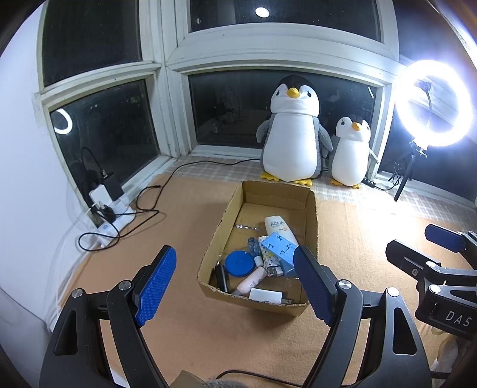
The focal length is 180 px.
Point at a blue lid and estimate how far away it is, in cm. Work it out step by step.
Location: (239, 263)
Endpoints: (224, 263), (254, 263)
Size in pixels = 254 - 224 = 30 px
Actual size ≈ 5.0 cm
Distance from the camera = focal length × actual size / size in pixels = 180 × 5.0 / 30 = 30.0 cm
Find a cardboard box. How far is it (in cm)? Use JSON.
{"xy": [254, 201], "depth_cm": 43.9}
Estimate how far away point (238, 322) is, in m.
0.24
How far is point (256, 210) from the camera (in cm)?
42.0
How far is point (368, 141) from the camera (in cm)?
40.0
